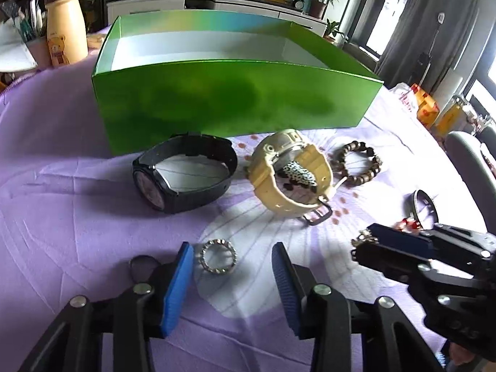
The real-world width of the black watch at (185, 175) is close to 73 mm.
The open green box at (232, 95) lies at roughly 151 mm from the camera.
